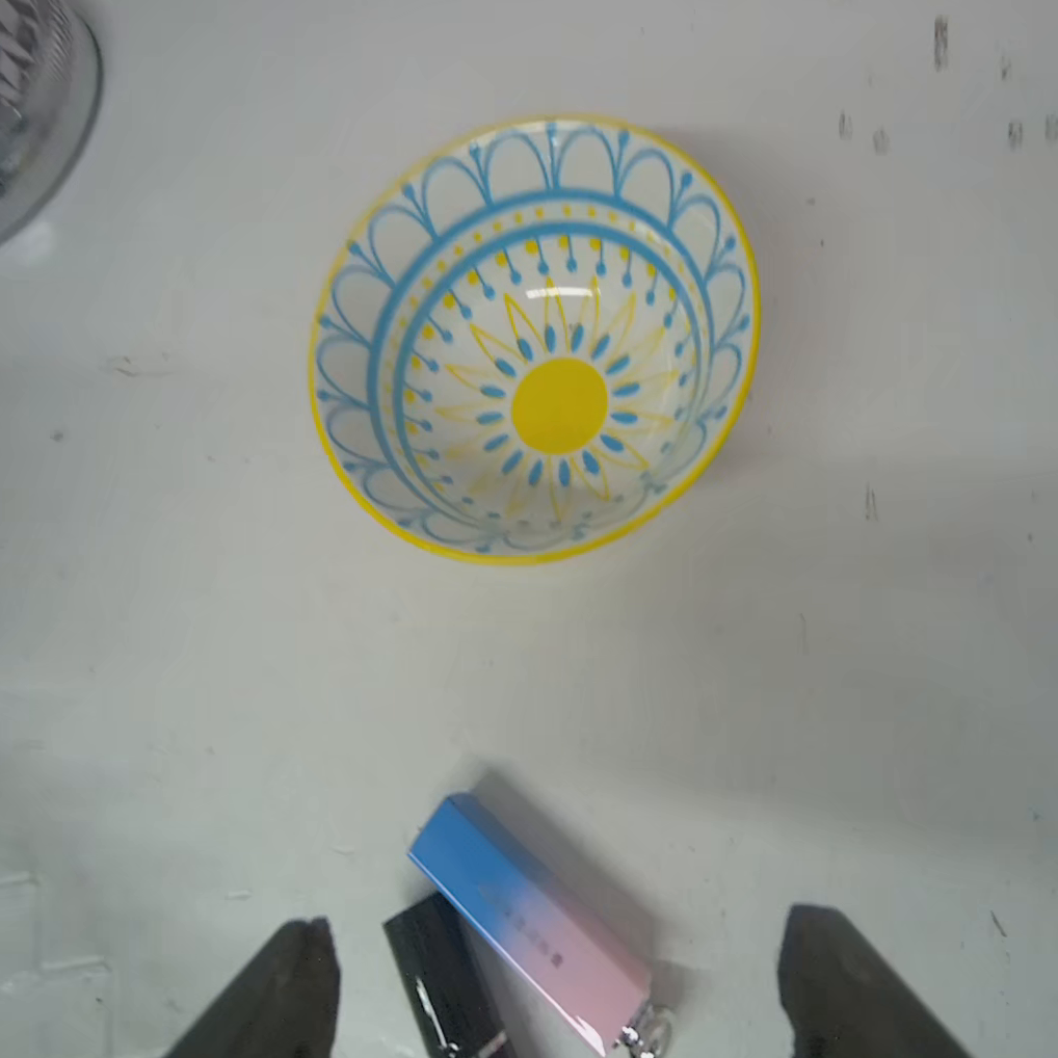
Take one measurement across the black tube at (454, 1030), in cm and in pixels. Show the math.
Actual span ≈ 2.0 cm
Edges: (425, 1044), (497, 1012)
Apparent span = sqrt((497 - 425)^2 + (1044 - 1012)^2) = 79 px
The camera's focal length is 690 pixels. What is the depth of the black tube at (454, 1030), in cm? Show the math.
Distance from the camera = focal length * actual span / apparent span = 690 * 2.0 / 79 = 17.5 cm
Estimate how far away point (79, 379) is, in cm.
28.4
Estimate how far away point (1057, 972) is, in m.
0.168
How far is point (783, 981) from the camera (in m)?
0.091
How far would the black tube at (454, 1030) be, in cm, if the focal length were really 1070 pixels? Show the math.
Distance from the camera = focal length * actual span / apparent span = 1070 * 2.0 / 79 = 27.1 cm
